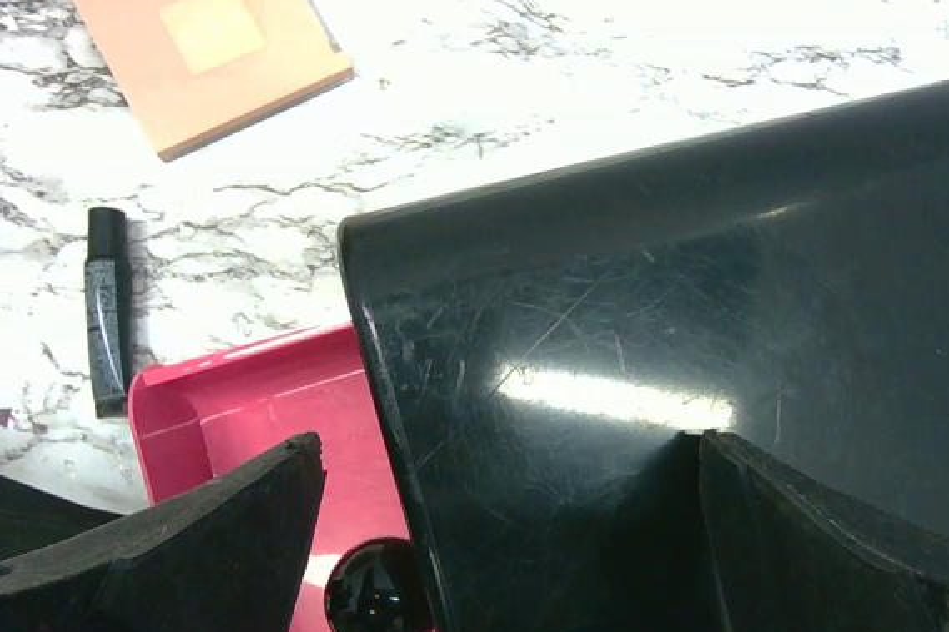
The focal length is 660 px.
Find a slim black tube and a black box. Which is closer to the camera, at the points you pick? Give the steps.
Slim black tube: pixel (109, 302), depth ~ 29.8 cm
Black box: pixel (718, 294), depth ~ 15.0 cm
Comparison: 15.0 < 29.8
Answer: black box
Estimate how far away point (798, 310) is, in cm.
15.1
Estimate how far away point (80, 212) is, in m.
0.318
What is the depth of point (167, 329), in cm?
31.7
